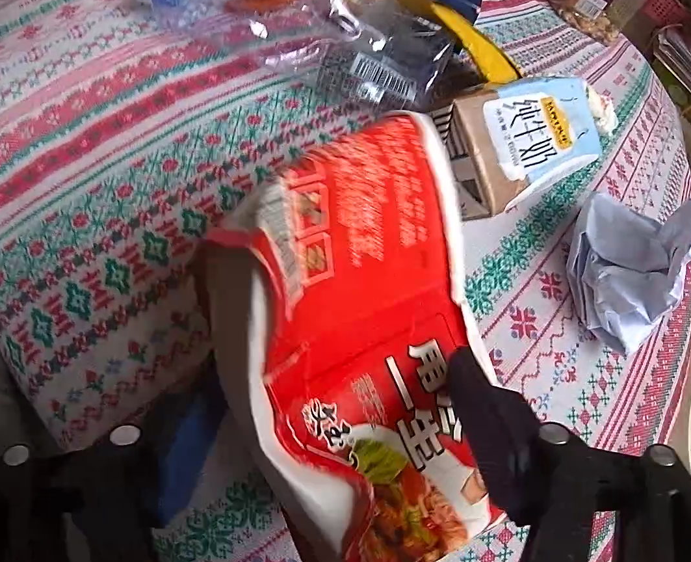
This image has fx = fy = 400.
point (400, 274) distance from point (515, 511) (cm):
6
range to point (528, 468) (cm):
7
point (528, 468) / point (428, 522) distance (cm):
3
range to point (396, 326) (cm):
10
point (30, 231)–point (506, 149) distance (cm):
20
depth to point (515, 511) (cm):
7
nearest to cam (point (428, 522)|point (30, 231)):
point (428, 522)
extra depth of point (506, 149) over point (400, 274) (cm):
6
